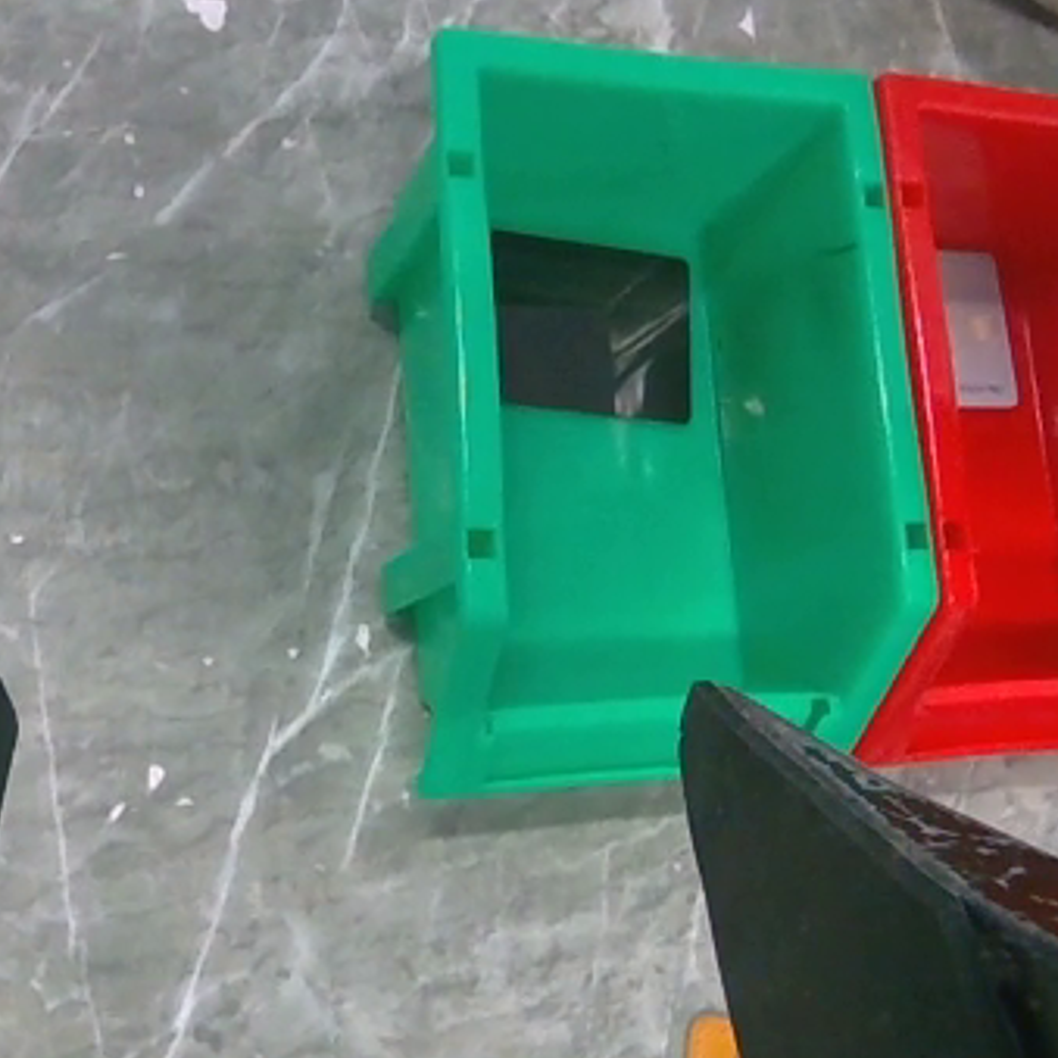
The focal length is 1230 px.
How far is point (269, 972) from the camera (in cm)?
31.9
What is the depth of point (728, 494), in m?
0.370
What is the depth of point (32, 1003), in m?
0.303
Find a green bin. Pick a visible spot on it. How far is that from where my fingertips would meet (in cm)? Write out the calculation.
Where the fingertips would meet: pixel (400, 718), depth ~ 14.9 cm
Green bin: pixel (631, 276), depth ~ 37.5 cm
Ahead = object depth - fingertip depth = 37.5 - 14.9 = 22.6 cm
Right of the fingertips ~ 7.3 cm
Down from the fingertips ~ -10.7 cm
Total distance = sqrt(ahead**2 + right**2 + down**2) = sqrt(22.6**2 + 7.3**2 + (-10.7)**2) = 26.0 cm
